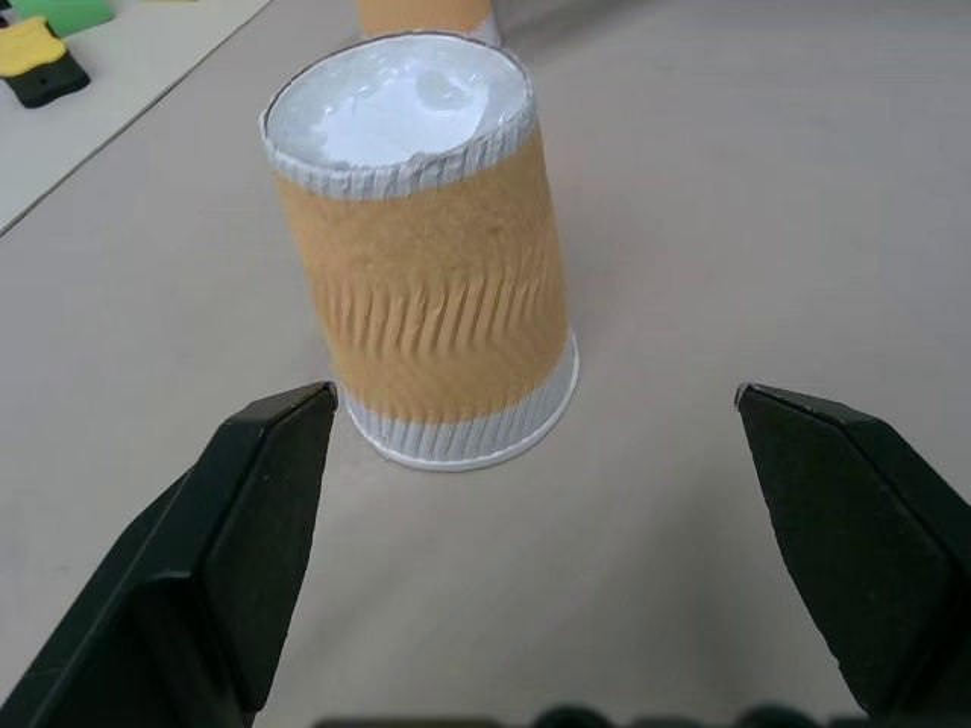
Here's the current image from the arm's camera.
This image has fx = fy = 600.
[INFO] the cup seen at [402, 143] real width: 0.057 m
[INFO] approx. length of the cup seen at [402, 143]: 0.105 m
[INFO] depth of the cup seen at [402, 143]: 0.117 m
